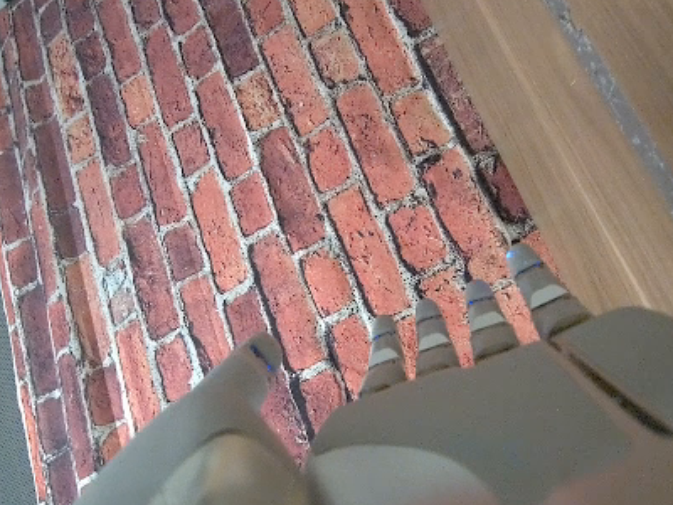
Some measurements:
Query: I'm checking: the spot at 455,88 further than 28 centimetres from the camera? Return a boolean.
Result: True
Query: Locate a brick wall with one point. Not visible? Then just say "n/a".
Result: 251,180
